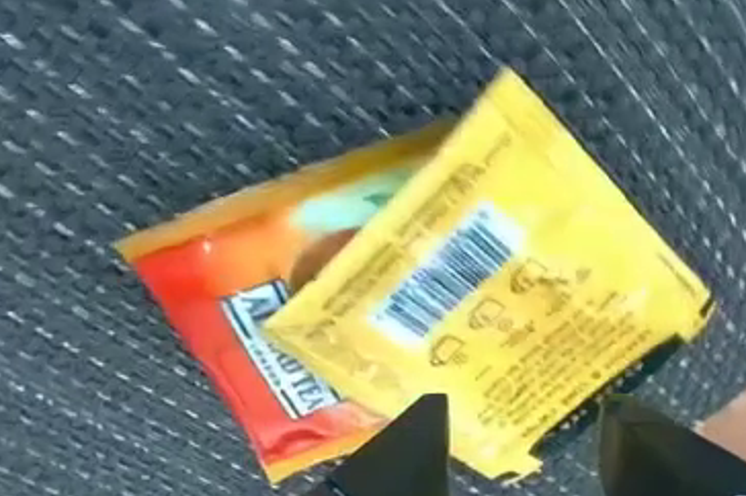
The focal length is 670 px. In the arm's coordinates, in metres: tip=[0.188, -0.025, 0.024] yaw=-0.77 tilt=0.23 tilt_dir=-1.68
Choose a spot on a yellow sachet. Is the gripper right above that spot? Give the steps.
Yellow sachet: pixel (478, 320)
Going straight down, the gripper lands at: (501, 325)
Error right in the picture ≈ -0.006 m
Error up in the picture ≈ 0.002 m
Picture right, in the arm's axes = (cos(yaw), sin(yaw)) = (cos(-0.77), sin(-0.77)) = (0.718, -0.696)
Picture up, in the arm's axes = (-sin(yaw), cos(yaw)) = (0.696, 0.718)
Move = error right × picture right + error up × picture up = -0.006 × (0.718, -0.696) + 0.002 × (0.696, 0.718) = (-0.003, 0.006) m
Goal = tip + move = (0.188, -0.025) + (-0.003, 0.006) = (0.185, -0.019) m
Distance to move = √((-0.003)² + 0.006²) = 0.007 m
Lined up (within 0.02 m)? 0.007 < 0.02, so yes
